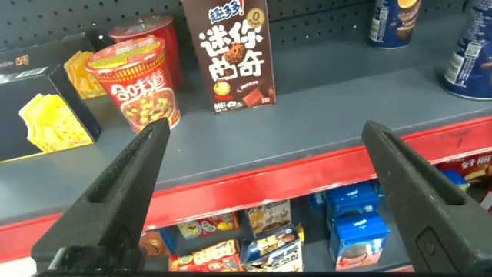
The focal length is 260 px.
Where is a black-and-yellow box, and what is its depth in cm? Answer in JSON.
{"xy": [48, 122], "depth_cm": 31.4}
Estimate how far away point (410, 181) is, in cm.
8.6
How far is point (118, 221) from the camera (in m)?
0.075
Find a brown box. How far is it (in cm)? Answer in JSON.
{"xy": [227, 22], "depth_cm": 27.7}
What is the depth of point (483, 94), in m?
0.294
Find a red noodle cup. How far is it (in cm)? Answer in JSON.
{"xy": [127, 68], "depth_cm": 26.5}
